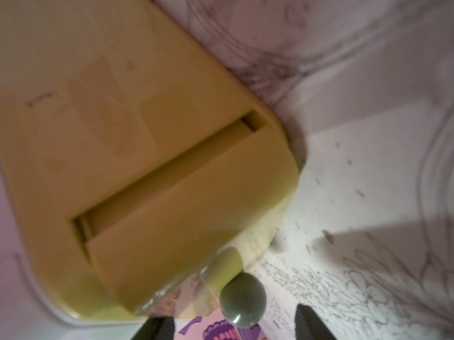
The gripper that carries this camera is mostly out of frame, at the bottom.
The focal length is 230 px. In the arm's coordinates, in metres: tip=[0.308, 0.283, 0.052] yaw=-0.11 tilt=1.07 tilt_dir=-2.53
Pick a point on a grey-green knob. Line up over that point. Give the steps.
Grey-green knob: pixel (243, 296)
Spot straight below the gripper: (314, 252)
Offset right in the image ≈ -0.007 m
Offset up in the image ≈ -0.038 m
Image right, in the arm's axes = (cos(yaw), sin(yaw)) = (cos(-0.11), sin(-0.11)) = (0.994, -0.110)
Image up, in the arm's axes = (-sin(yaw), cos(yaw)) = (0.110, 0.994)
Move = offset right * image right + offset up * image up = -0.007 * (0.994, -0.110) + (-0.038) * (0.110, 0.994) = (-0.011, -0.037) m
New position = tip + move = (0.308, 0.283) + (-0.011, -0.037) = (0.297, 0.246) m
Distance to move = sqrt((-0.011)^2 + (-0.037)^2) = 0.039 m
Lined up to begin with (within 0.02 m)? 0.039 >= 0.02, so no
